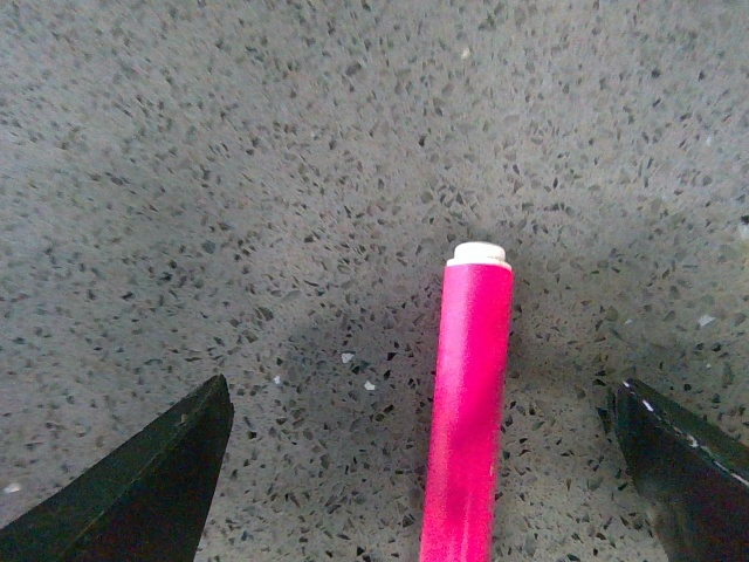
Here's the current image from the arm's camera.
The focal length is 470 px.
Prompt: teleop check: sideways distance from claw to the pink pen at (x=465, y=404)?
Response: 1.1 cm to the right.

